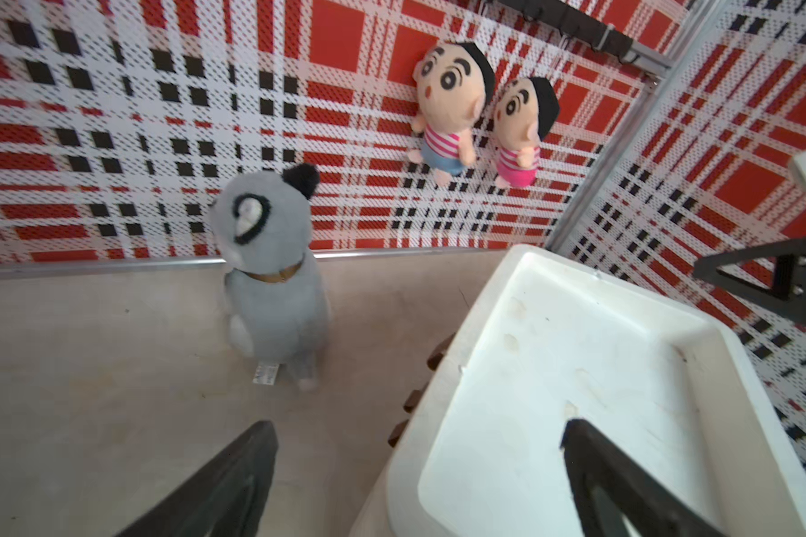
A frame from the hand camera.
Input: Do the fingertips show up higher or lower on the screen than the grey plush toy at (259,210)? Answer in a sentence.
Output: In the picture, the fingertips appear lower than the grey plush toy at (259,210).
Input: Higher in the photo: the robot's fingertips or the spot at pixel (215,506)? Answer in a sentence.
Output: The robot's fingertips are higher in the photo.
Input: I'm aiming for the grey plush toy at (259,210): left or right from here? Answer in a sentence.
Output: With the gripper as reference, the grey plush toy at (259,210) sits to the left.
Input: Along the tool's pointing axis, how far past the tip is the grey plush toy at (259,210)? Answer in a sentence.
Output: Moving straight along its axis, the tool tip reaches the level of the grey plush toy at (259,210) after 22.8 centimeters.
